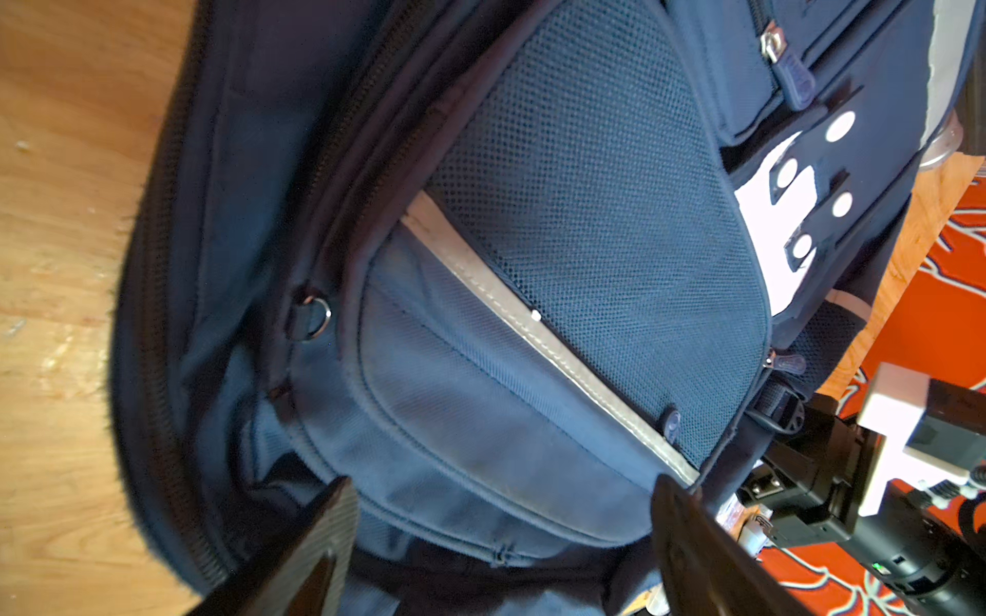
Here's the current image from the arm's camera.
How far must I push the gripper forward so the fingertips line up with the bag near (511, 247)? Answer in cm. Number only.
5.0
